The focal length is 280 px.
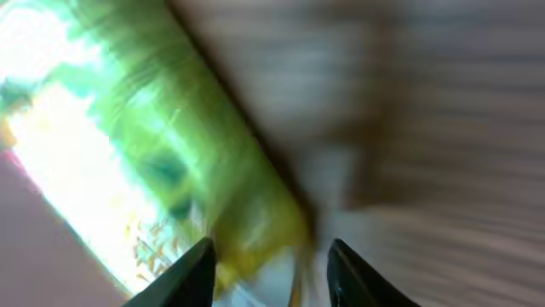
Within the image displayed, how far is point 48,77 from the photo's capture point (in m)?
0.102

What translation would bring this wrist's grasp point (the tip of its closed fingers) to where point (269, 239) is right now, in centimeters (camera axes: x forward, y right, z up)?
(1.5, 0.0, 0.0)

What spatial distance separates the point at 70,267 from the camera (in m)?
0.168

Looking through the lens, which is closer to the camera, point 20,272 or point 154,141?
point 154,141

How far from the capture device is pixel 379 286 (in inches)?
2.43

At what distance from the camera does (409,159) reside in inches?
3.72

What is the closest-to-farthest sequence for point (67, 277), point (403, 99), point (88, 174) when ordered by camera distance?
1. point (403, 99)
2. point (88, 174)
3. point (67, 277)

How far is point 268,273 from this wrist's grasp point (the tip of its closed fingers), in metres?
0.026

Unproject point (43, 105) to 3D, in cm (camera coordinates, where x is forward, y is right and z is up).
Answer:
(10.7, -8.9, 1.8)

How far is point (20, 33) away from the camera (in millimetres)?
99

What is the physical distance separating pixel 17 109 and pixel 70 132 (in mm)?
27

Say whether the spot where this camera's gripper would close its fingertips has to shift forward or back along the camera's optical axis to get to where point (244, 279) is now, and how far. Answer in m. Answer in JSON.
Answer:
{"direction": "forward", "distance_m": 0.018}

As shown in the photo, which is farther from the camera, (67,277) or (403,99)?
(67,277)

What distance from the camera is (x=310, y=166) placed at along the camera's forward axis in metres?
0.105

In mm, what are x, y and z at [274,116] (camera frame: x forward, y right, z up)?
(101, 2, 13)

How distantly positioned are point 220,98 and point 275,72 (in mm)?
22

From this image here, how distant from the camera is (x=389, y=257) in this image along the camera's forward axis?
4.34 inches

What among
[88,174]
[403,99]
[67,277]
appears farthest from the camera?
[67,277]

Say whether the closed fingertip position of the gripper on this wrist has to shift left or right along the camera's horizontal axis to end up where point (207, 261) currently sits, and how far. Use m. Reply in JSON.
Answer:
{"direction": "left", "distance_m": 0.019}

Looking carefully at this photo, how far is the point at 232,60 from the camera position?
0.320 feet

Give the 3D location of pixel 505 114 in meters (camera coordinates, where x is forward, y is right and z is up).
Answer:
(0.083, 0.071, 0.011)

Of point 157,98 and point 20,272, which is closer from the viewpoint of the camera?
point 157,98

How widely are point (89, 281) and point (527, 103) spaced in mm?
227

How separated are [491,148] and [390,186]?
0.033m

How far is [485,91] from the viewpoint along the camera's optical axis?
82mm

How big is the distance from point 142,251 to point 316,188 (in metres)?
0.079
